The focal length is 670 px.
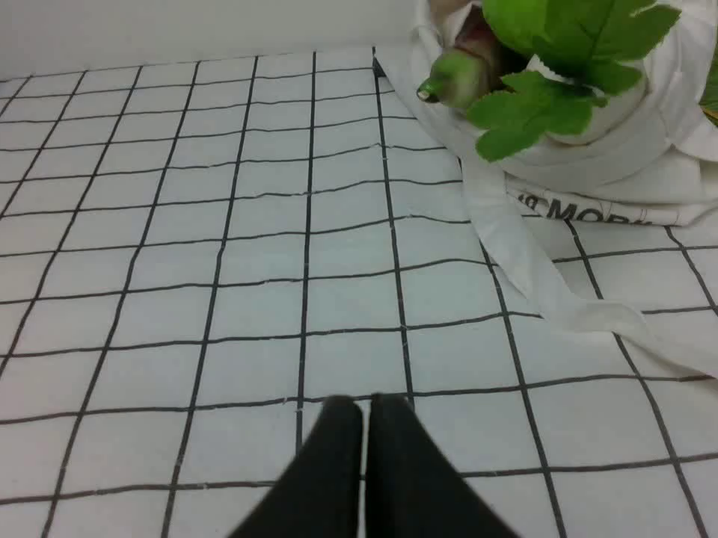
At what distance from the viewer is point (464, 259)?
344 mm

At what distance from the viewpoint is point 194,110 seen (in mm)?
480

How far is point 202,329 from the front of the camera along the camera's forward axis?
1.044ft

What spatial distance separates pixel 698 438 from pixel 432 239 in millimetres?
156

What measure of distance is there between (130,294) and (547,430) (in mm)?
209

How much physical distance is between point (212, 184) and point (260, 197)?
36mm

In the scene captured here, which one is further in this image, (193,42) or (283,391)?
(193,42)

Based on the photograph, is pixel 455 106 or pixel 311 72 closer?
pixel 455 106

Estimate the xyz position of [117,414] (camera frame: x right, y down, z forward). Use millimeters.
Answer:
(-102, 62, 284)

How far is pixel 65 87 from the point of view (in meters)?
0.516

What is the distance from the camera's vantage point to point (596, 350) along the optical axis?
11.58 inches

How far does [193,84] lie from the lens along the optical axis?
51.0cm

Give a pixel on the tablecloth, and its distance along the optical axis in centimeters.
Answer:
(168, 300), 33.4 centimeters

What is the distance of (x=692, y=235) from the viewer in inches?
13.67

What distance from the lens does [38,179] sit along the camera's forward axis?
0.423m

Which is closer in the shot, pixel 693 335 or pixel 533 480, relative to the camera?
pixel 533 480

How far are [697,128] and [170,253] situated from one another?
0.279m

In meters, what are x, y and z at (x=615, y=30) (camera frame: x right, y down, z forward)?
(0.093, -0.086, 0.247)
